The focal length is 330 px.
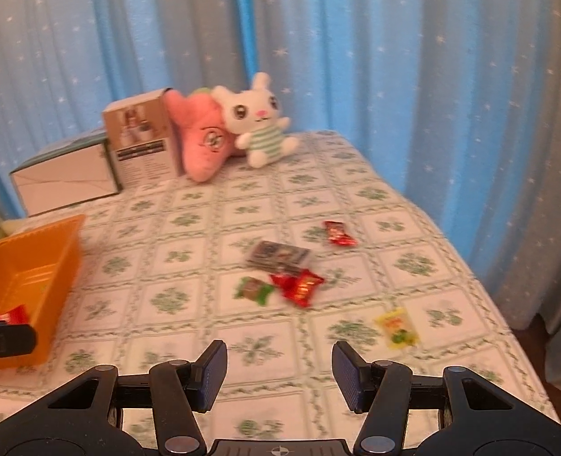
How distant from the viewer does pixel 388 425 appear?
5.8cm

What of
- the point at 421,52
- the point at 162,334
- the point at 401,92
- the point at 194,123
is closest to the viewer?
the point at 162,334

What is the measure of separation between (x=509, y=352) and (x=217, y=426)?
11.51 inches

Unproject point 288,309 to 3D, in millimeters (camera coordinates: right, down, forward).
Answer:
(9, 88, 355)

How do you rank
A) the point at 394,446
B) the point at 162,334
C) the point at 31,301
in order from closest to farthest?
1. the point at 394,446
2. the point at 162,334
3. the point at 31,301

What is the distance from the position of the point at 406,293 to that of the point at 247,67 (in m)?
0.676

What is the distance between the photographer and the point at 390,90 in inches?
31.90

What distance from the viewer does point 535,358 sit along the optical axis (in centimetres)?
96.6

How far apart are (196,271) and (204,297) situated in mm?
51

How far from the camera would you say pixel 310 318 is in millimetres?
340

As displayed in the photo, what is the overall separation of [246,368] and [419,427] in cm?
16.7

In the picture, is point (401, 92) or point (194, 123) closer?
point (194, 123)

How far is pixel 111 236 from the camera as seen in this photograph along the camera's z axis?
52.1 cm

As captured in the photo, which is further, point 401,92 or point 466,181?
point 466,181

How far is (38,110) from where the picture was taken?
91.6cm

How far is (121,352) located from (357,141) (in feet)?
2.631

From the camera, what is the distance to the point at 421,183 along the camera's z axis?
0.925 metres

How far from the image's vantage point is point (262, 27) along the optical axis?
0.703 metres

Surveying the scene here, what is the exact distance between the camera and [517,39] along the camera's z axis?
62.9 cm

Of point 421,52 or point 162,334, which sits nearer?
point 162,334

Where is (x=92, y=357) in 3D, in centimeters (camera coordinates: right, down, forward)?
(-21.6, 14.1, 31.6)

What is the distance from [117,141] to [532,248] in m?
1.271

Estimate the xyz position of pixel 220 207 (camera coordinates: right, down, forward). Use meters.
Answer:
(-0.100, -0.035, 0.549)
